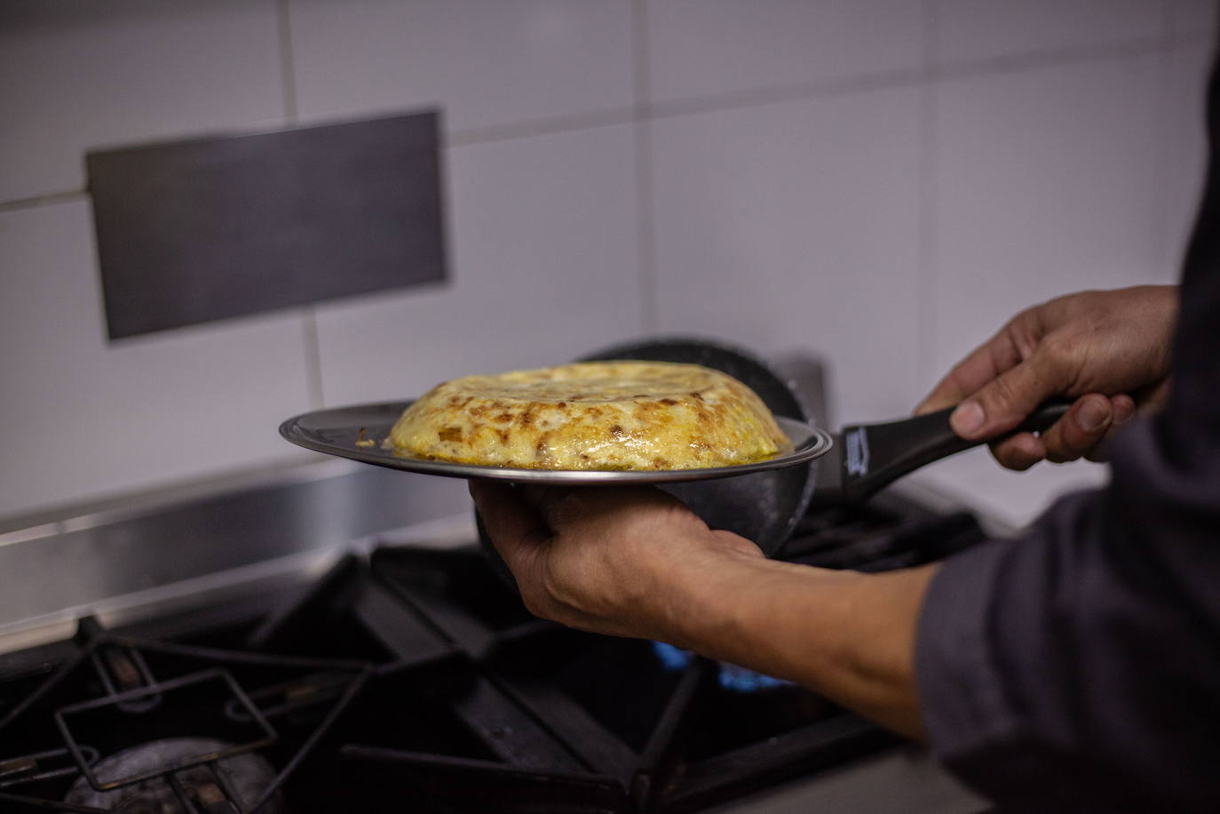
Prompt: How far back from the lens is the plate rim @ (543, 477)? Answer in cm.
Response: Maybe 89.9cm.

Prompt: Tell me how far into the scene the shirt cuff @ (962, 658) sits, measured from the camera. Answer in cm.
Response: Depth: 77.5cm.

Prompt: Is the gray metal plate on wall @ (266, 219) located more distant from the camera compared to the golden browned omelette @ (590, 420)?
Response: yes

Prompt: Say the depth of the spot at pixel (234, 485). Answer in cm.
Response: Estimated at 133.8cm.

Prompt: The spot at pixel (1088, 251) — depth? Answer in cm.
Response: Roughly 184.8cm from the viewpoint.

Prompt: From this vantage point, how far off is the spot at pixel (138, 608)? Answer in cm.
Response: It's roughly 130.4cm from the lens.

